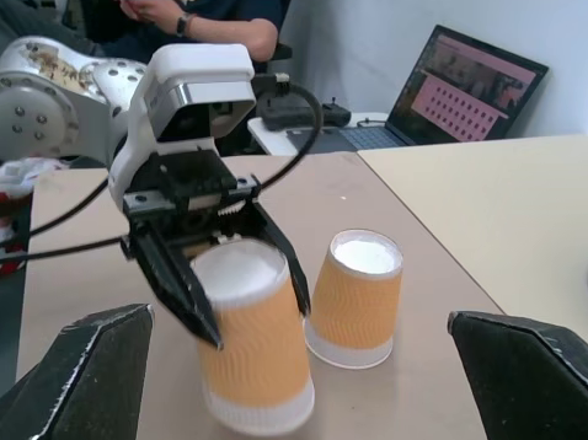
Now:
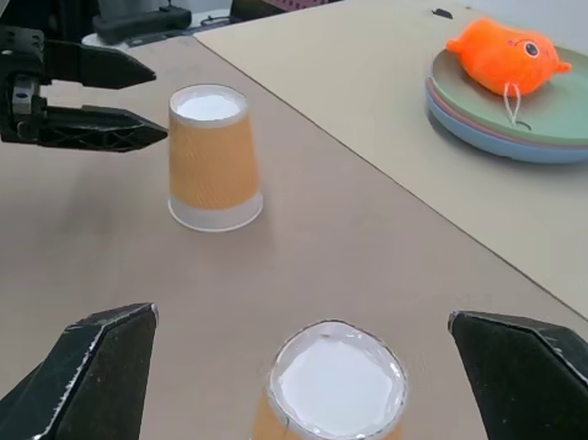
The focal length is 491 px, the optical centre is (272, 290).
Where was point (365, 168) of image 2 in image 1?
hidden
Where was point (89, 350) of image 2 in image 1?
on the gripper
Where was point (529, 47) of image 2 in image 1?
out of view
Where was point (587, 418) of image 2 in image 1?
on the gripper
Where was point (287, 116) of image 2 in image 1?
[438, 256]
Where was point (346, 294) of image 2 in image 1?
out of view
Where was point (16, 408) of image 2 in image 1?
on the gripper
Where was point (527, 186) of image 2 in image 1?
out of view
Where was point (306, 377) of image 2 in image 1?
out of view
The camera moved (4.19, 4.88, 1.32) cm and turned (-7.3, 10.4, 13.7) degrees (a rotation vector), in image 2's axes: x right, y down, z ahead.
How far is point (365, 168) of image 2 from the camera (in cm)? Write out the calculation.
In image 1: hidden, so can't triangulate
Estimated depth ≈ 42.8 cm
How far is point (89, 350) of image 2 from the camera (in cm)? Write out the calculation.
In image 1: it moves with the camera, so can't triangulate
Estimated depth ≈ 7.0 cm
